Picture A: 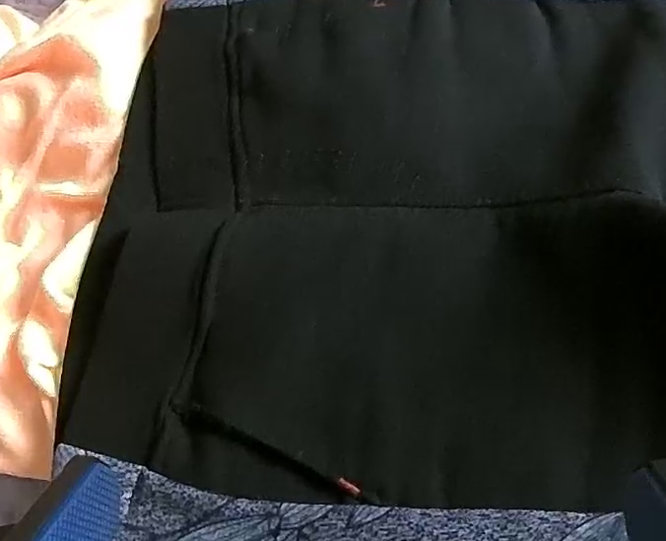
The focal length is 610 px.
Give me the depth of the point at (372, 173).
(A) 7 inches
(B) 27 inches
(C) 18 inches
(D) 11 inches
D
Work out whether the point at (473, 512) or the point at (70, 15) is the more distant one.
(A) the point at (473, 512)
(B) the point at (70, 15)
B
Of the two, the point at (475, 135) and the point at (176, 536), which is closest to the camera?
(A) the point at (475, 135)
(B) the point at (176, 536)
B
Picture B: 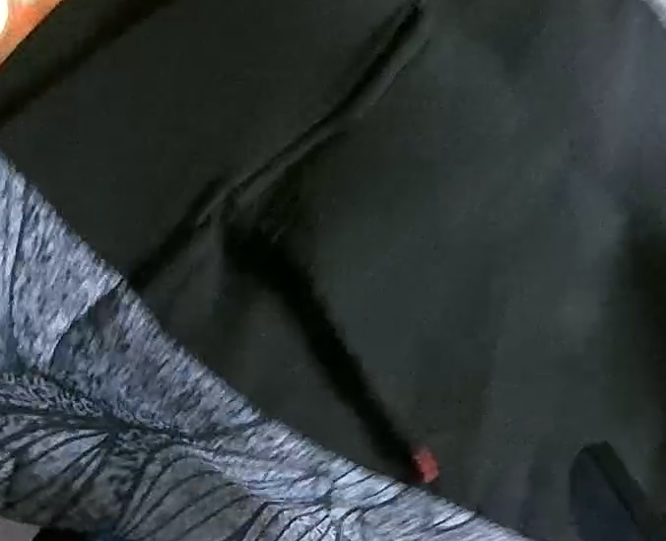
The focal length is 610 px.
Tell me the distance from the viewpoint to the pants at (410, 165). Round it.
6 inches
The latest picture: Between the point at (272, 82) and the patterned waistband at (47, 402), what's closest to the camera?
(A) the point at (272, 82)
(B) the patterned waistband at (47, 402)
B
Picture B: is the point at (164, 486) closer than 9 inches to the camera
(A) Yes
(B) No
A
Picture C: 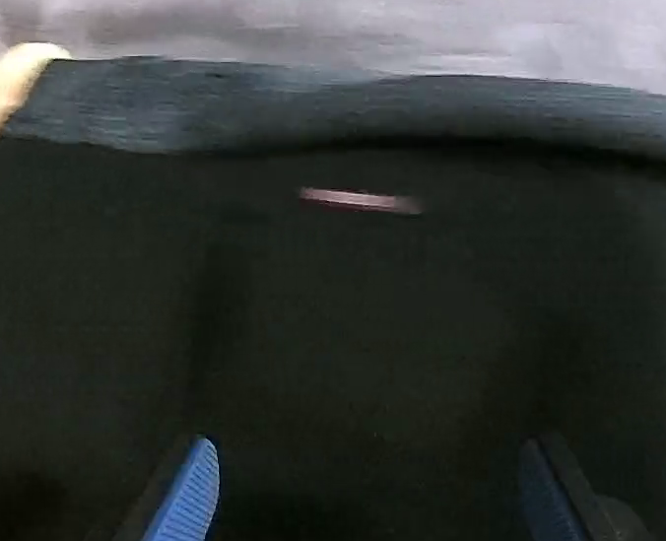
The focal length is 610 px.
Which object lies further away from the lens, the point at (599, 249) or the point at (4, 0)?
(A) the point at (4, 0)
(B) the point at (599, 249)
A
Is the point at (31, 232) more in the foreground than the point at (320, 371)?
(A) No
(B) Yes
A
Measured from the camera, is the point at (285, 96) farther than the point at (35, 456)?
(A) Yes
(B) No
A
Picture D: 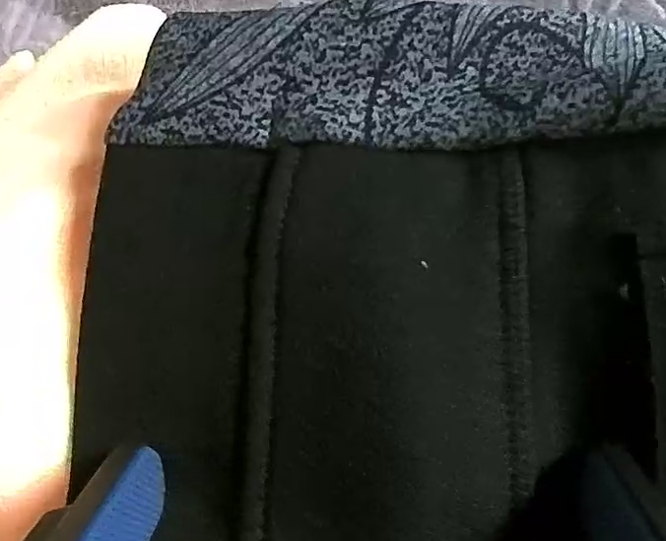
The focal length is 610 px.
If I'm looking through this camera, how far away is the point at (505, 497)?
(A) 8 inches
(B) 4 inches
B
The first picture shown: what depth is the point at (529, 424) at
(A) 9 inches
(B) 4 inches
A
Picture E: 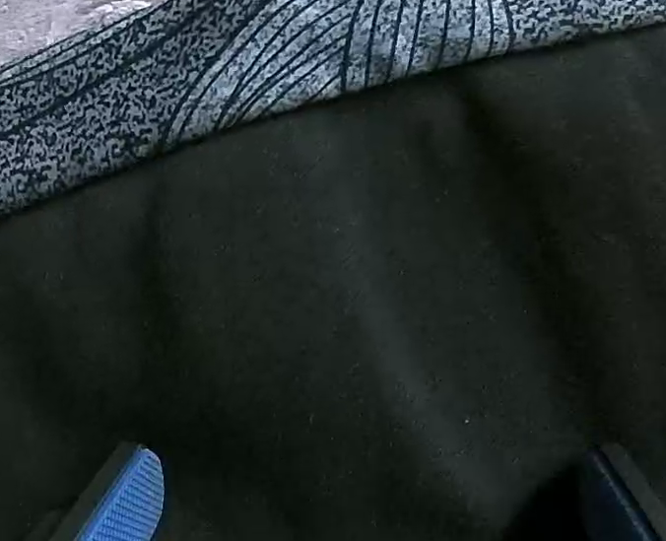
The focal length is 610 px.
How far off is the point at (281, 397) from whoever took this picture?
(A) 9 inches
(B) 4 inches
B
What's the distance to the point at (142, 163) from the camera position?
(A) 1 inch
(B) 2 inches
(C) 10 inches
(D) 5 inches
D
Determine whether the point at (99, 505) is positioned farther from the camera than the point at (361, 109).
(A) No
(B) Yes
A
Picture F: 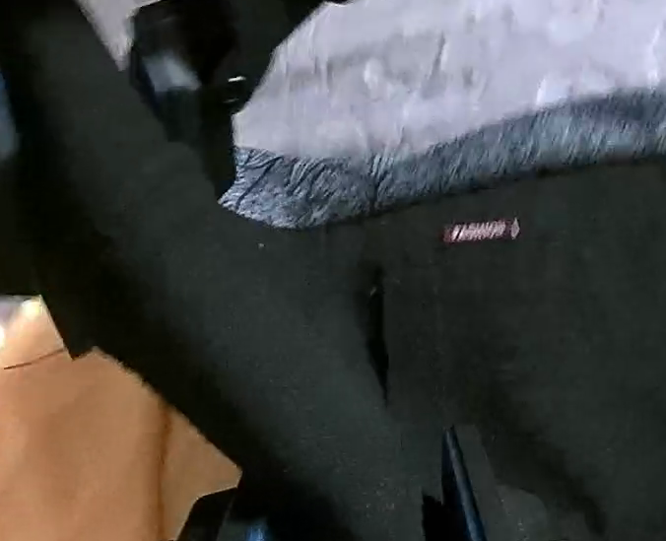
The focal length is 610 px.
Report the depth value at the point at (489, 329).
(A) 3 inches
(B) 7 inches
B
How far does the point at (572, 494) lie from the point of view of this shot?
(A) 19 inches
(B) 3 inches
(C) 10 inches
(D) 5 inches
D
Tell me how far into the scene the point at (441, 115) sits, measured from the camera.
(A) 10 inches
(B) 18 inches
A
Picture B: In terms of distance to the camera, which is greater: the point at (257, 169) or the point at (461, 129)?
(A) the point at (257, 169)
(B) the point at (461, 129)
B
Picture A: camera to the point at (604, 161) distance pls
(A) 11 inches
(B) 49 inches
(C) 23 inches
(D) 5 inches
A
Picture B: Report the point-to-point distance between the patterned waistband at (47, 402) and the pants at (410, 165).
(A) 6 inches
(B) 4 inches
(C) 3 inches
B
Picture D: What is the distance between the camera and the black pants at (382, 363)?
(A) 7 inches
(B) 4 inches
B
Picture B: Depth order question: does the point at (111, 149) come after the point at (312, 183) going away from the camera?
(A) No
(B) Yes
A
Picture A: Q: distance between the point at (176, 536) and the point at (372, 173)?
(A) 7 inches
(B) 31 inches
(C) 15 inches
A
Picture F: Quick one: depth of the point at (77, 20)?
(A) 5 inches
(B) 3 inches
B
